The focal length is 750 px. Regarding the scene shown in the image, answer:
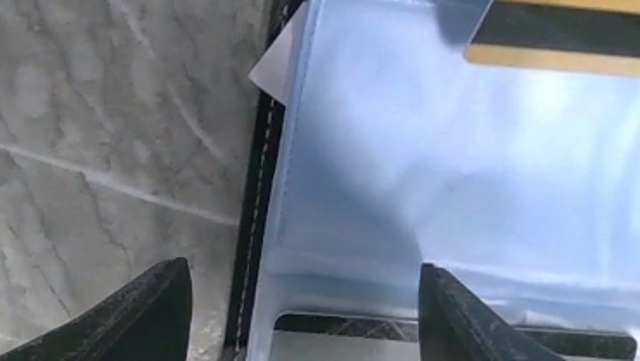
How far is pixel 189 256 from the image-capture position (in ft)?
0.526

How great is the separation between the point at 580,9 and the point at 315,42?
4.8cm

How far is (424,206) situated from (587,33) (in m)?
0.047

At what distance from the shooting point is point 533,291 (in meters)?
0.163

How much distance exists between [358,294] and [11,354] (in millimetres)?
79

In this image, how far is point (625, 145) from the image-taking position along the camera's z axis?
0.156 metres

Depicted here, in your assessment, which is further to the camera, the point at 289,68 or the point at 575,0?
the point at 289,68

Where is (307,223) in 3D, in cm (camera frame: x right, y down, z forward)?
(-0.3, 0.9, 15.2)

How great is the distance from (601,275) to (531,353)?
2.94 inches

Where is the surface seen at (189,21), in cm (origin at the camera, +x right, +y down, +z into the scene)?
(-2.5, -3.1, 14.7)

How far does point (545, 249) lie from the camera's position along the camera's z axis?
16.0 centimetres

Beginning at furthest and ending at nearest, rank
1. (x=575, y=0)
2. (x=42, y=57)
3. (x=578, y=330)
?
(x=578, y=330)
(x=42, y=57)
(x=575, y=0)

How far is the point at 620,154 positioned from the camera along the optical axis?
0.512 ft

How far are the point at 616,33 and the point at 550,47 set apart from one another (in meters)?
0.011

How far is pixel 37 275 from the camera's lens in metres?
0.157

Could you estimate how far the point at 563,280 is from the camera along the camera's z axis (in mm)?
162

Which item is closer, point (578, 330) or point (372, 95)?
point (372, 95)

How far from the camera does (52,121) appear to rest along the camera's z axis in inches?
5.85

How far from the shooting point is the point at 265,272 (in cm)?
15.5

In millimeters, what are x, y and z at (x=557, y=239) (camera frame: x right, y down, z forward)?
(51, 13, 160)

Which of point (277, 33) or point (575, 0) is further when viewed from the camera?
point (277, 33)

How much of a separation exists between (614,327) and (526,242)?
0.033 meters

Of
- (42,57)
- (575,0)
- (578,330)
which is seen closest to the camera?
(575,0)
